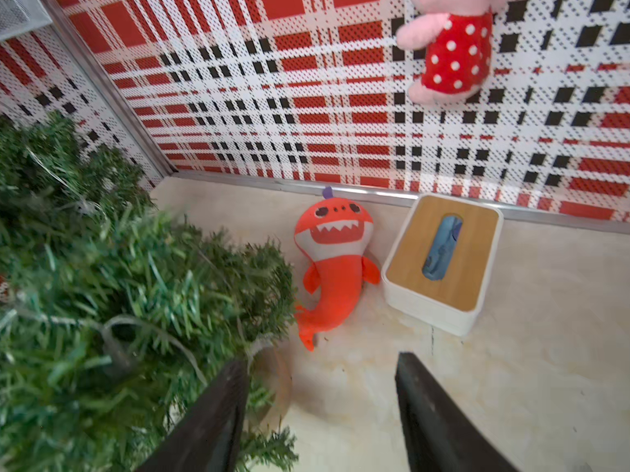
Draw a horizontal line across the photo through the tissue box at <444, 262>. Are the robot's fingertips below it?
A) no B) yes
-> B)
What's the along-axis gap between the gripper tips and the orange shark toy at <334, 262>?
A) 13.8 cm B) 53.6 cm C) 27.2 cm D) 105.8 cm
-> C)
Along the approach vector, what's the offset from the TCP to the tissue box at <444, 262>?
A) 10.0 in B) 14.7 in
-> A)
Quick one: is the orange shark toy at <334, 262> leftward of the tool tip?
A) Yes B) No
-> B)
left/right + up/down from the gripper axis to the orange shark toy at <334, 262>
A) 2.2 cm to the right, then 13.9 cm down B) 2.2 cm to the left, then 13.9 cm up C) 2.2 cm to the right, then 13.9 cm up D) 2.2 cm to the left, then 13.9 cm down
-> A)
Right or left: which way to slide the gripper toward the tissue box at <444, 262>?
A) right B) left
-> A)
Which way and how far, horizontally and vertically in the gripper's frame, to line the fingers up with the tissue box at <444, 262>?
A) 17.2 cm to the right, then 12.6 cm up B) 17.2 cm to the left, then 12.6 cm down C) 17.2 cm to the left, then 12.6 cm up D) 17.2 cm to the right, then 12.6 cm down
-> D)
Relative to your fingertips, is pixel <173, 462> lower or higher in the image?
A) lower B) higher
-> A)
